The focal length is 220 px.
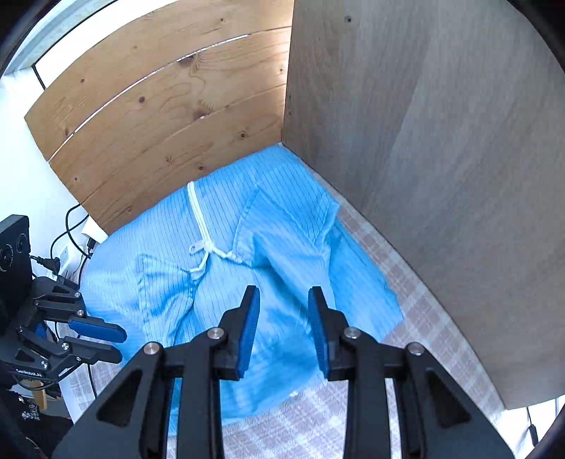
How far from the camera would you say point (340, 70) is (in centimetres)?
15.9

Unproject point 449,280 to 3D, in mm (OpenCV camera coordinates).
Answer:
(164, 42, 165)

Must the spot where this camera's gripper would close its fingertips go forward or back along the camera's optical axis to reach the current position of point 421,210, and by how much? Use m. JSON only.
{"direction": "forward", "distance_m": 0.045}

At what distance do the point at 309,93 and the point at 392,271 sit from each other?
21.2cm

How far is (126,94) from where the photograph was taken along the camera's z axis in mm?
146

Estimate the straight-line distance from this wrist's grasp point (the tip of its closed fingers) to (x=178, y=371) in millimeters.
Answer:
80

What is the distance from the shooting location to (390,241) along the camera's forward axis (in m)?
0.208

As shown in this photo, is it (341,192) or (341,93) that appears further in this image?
(341,192)

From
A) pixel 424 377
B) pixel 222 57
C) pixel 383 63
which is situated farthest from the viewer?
pixel 222 57

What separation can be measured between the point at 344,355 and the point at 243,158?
0.240m

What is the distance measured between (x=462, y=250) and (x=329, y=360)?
0.170 m

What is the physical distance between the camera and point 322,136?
236mm

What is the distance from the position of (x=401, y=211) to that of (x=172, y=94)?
26.8 centimetres

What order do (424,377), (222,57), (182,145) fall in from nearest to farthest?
(424,377) → (222,57) → (182,145)

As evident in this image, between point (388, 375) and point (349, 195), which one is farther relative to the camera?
point (349, 195)

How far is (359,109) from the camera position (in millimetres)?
173

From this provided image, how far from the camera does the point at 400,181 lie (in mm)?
181

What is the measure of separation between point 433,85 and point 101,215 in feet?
1.275

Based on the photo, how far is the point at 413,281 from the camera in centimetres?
17.4

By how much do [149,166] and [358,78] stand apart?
0.810ft

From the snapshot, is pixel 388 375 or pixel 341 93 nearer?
pixel 388 375

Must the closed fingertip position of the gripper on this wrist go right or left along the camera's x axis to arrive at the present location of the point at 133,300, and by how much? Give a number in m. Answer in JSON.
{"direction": "left", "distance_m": 0.152}

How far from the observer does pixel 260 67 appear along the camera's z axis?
19.1 cm

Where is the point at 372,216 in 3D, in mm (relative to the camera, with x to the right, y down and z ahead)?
(98, -23, 221)

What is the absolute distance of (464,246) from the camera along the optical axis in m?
0.142

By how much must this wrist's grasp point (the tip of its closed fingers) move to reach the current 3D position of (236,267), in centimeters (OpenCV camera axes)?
(-4.2, -1.0, 6.1)

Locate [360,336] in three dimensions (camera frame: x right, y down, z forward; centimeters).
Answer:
(2.7, 3.5, 6.8)
